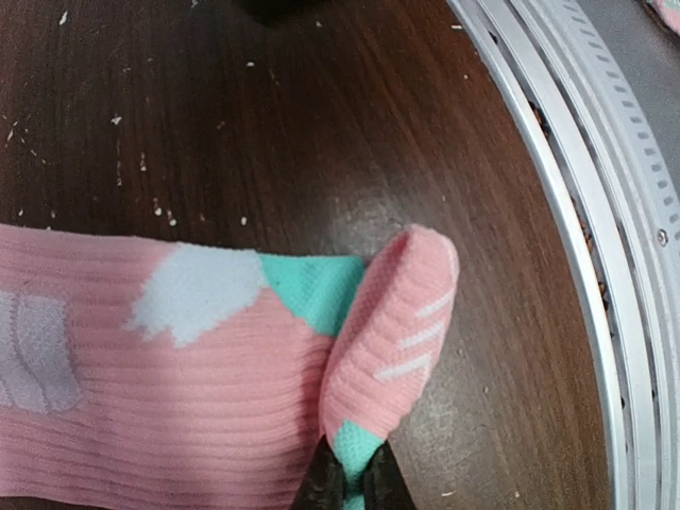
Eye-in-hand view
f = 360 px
Is the camera more than 6 centimeters away from the surface at [610, 435]?
[1] No
[2] Yes
[2] Yes
farther from camera: the surface at [175, 389] or the surface at [563, 462]?
[1] the surface at [563, 462]
[2] the surface at [175, 389]
[1] the surface at [563, 462]
which of the surface at [632, 87] and the surface at [383, 327] does the camera see from farther away
[1] the surface at [383, 327]
[2] the surface at [632, 87]
[2] the surface at [632, 87]
How far back from the lens is the surface at [182, 113]?
[1] 6.4 centimeters
[2] 10.6 centimeters
[2] 10.6 centimeters
Please report the distance between the lens and the surface at [276, 166].
[1] 16.9 centimeters
[2] 11.0 centimeters
[2] 11.0 centimeters
